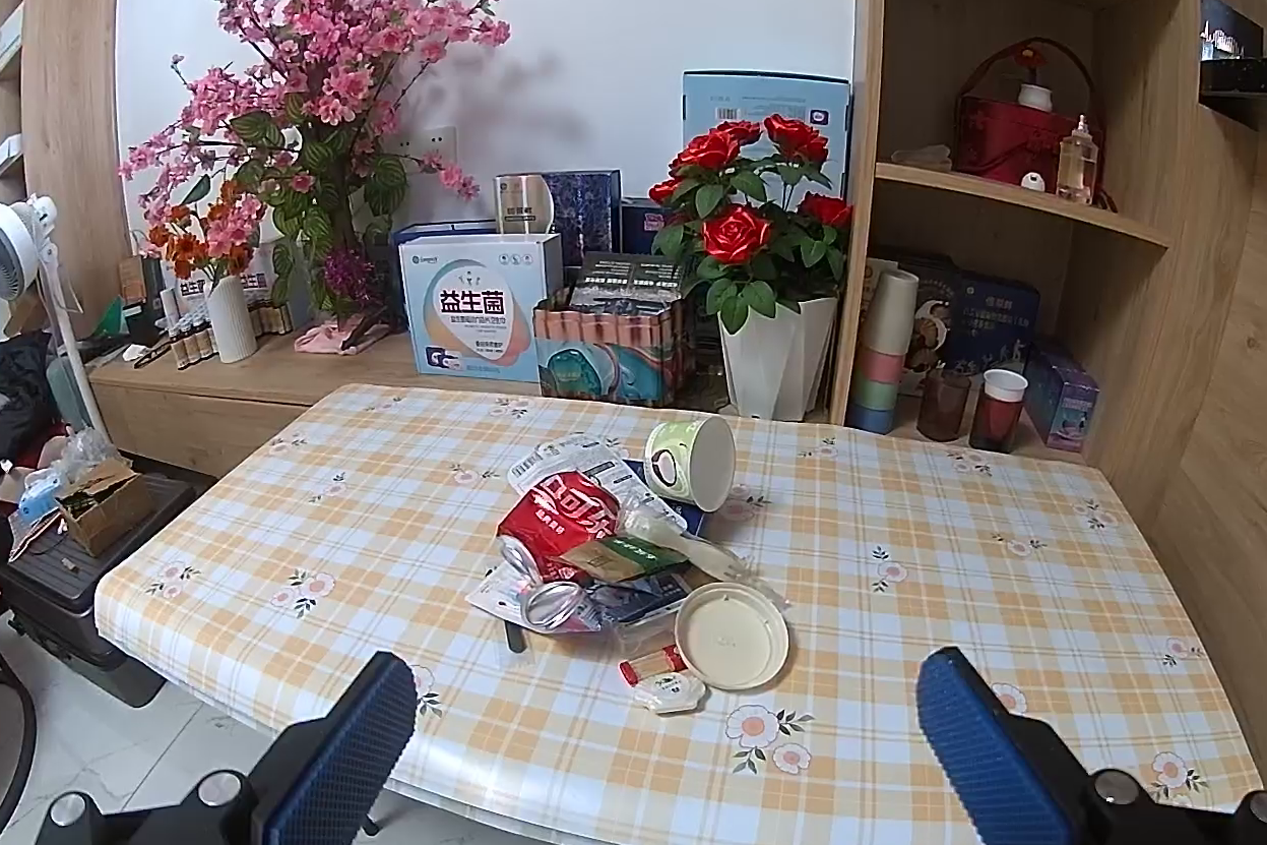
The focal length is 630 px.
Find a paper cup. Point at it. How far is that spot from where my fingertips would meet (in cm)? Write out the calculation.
Where the fingertips would meet: at (674, 656), depth: about 12.9 cm
Paper cup: at (687, 454), depth: about 53.8 cm
Forward = object depth - fingertip depth = 53.8 - 12.9 = 40.9 cm
Right of the fingertips: about 1.5 cm
Down from the fingertips: about -6.2 cm
Total distance = sqrt(forward^2 + right^2 + down^2) = sqrt(40.9^2 + 1.5^2 + (-6.2)^2) = 41.4 cm
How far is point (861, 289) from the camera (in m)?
0.718
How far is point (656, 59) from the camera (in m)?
0.928
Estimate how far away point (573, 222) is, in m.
0.962
